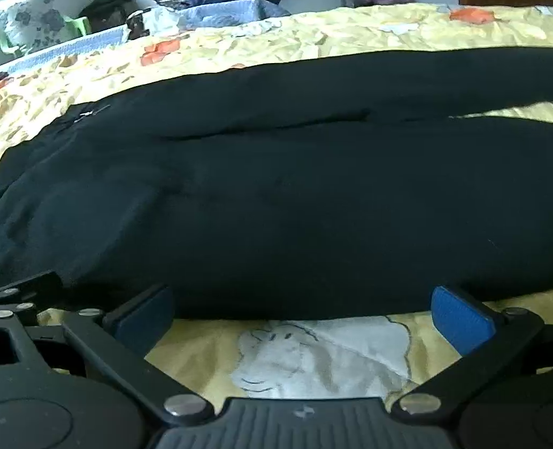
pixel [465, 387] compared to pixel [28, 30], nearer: Pixel [465, 387]
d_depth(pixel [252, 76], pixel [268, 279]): 15.5 cm
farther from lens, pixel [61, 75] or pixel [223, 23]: Pixel [223, 23]
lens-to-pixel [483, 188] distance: 21.7 cm
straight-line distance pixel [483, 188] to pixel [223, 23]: 98.4 cm
